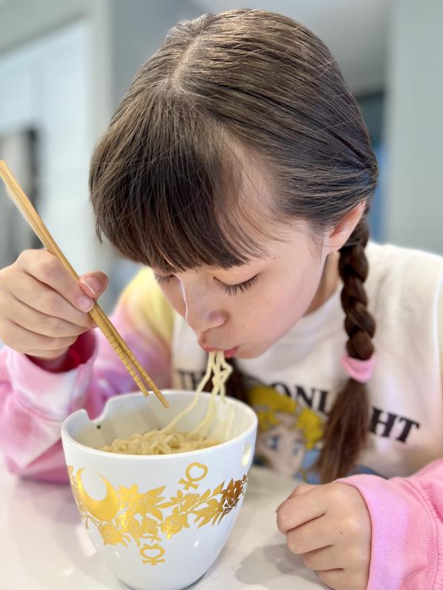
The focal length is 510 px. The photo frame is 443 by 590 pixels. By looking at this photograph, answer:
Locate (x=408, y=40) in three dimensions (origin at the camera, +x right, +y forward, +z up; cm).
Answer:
(73, 201, 100)

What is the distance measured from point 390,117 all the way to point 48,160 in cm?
177

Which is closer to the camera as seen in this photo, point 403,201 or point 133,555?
point 133,555

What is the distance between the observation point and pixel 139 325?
808mm

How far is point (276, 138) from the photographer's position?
0.44 m

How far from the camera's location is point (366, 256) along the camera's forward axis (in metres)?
0.69

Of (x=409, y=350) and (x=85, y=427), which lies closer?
(x=85, y=427)

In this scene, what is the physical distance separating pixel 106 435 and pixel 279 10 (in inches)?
106

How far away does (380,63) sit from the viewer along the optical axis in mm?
3443

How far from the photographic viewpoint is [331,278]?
0.70 meters

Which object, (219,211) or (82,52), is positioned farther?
(82,52)

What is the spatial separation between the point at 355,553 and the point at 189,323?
9.9 inches

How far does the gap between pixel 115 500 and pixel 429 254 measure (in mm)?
490

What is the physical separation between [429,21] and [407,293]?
179 cm

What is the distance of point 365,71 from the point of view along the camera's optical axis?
3.58 meters

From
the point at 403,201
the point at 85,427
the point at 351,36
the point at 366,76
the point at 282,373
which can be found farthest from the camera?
the point at 366,76

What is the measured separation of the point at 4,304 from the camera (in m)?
0.54

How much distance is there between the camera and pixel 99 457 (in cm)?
39

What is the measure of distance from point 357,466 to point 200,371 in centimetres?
25

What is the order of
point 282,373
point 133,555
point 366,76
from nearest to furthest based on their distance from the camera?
1. point 133,555
2. point 282,373
3. point 366,76

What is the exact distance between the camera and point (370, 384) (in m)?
0.65

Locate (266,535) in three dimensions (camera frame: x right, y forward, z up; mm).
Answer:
(44, 506, -238)

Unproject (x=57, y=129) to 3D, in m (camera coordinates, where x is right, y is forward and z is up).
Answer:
(-0.88, 2.76, 0.89)
